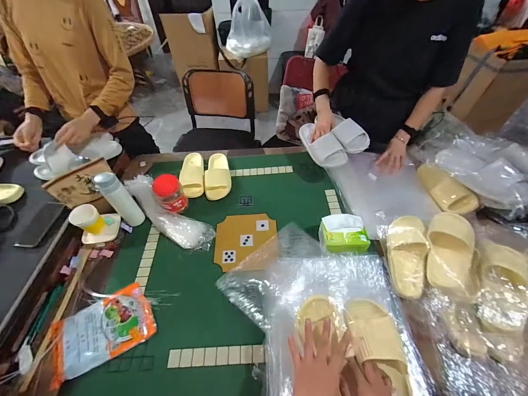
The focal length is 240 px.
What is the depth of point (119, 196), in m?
0.790
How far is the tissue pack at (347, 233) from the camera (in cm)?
76.1
